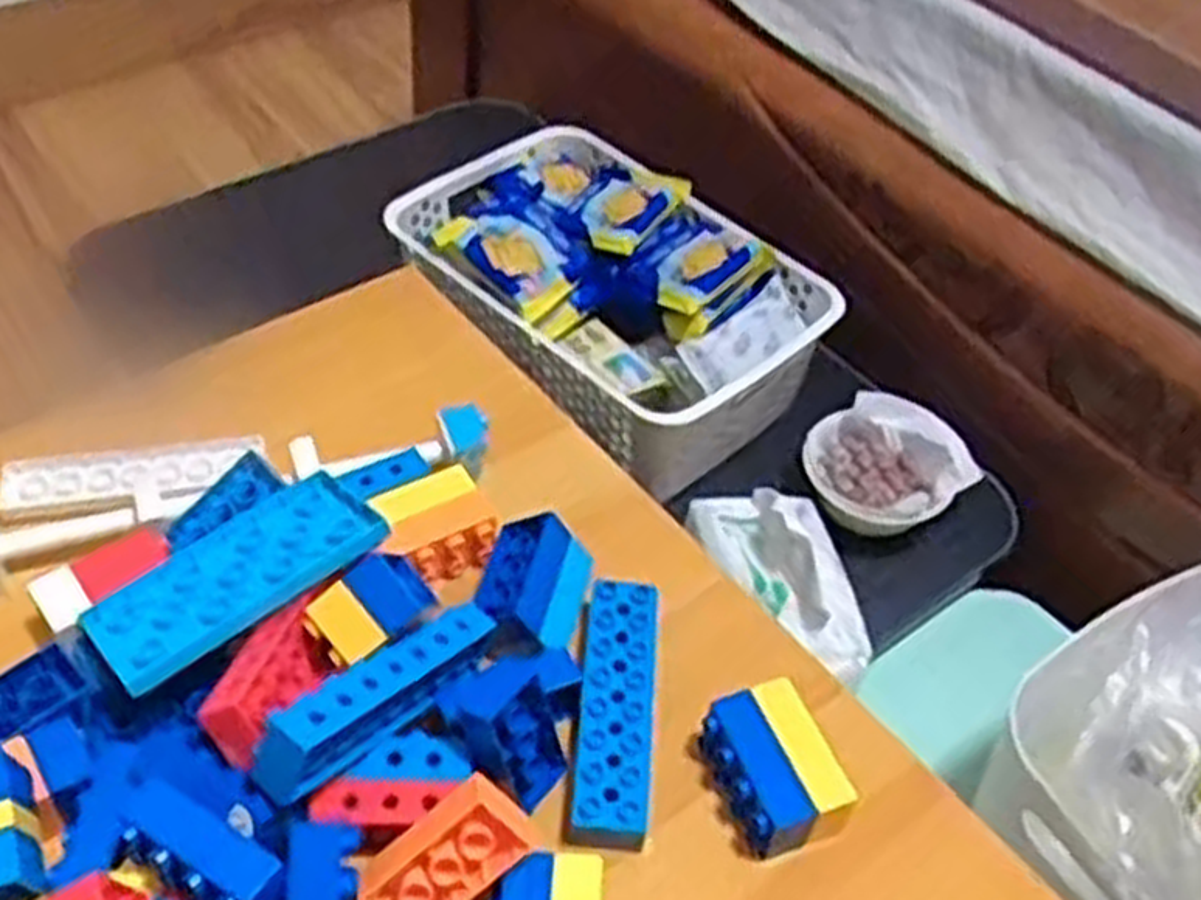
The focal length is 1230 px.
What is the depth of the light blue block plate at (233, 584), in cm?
54.8
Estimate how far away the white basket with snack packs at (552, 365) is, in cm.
94.4
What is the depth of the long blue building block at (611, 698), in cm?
55.6
